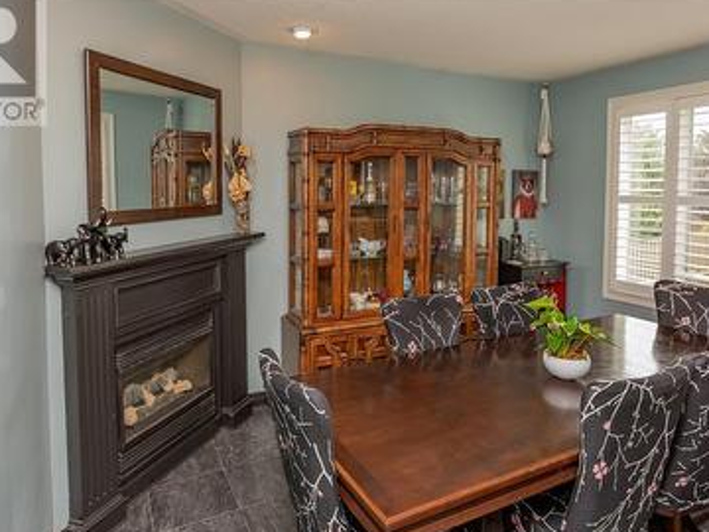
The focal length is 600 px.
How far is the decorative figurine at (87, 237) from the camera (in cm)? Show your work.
Edge pixels: (59, 267), (123, 227)
Real span ≈ 32.4 cm
Span in the image = √((123 − 59)² + (267 − 227)²) = 75 px
Depth = focal length × real span ÷ span in the image = 600 × 32.4 ÷ 75 = 259.2 cm
